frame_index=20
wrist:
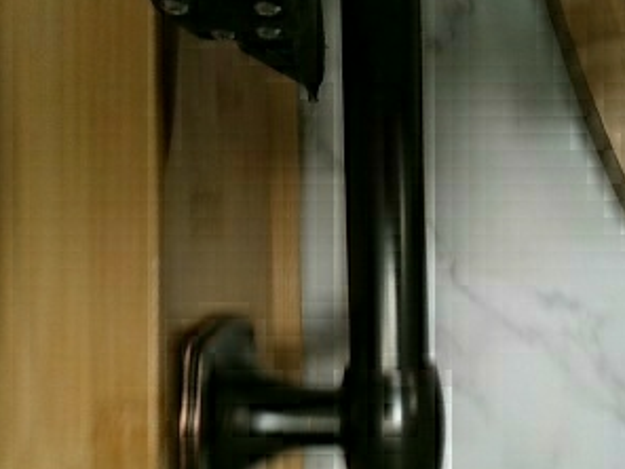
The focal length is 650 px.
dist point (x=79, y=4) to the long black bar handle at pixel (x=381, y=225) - 0.09 m
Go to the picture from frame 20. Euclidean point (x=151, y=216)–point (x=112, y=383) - 0.04 m
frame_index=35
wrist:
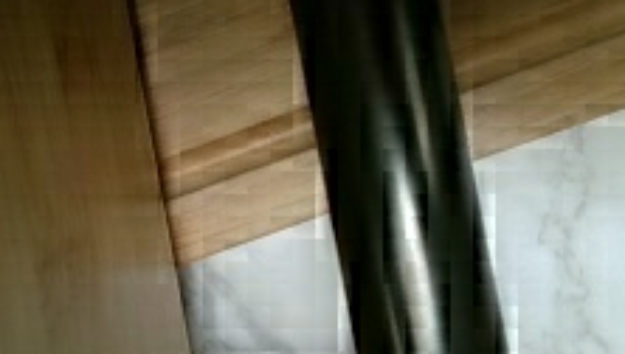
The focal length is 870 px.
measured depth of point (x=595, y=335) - 0.21 m
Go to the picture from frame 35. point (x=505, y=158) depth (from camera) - 0.21 m
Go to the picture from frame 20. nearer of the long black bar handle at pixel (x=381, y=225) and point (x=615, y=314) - the long black bar handle at pixel (x=381, y=225)
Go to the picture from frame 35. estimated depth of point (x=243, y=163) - 0.20 m
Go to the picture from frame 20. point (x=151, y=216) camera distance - 0.14 m
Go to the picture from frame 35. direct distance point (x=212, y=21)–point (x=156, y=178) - 0.04 m
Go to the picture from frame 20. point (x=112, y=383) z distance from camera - 0.14 m
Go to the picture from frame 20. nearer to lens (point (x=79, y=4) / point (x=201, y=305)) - point (x=79, y=4)
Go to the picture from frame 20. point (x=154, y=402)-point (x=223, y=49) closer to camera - point (x=154, y=402)
